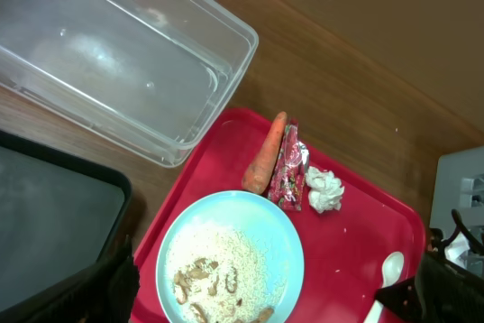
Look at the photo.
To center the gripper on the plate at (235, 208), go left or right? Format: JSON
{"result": "left"}
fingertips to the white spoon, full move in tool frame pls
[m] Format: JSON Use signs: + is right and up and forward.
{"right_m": 0.180, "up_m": -0.280, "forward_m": 0.269}
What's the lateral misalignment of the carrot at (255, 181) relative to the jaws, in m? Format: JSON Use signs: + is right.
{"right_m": -0.029}
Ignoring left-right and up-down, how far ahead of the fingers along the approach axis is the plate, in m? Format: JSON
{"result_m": 0.251}
